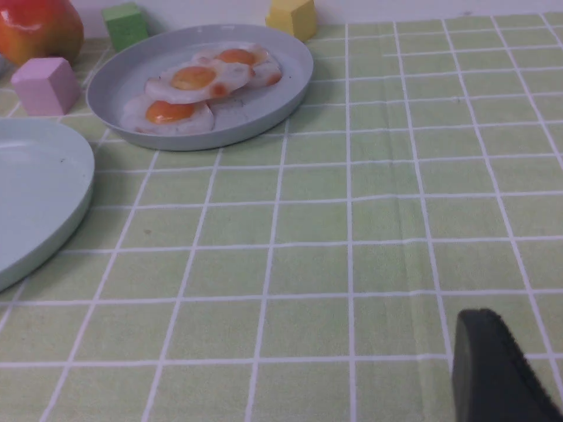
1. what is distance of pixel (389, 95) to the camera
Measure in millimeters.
approx. 434 millimeters
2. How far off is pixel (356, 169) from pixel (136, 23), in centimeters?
approx. 29.2 centimeters
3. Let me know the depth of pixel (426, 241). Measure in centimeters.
approx. 31.1 centimeters
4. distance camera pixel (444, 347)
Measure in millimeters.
approx. 257 millimeters
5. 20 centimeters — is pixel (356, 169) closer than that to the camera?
no
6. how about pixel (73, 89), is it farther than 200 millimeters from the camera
yes
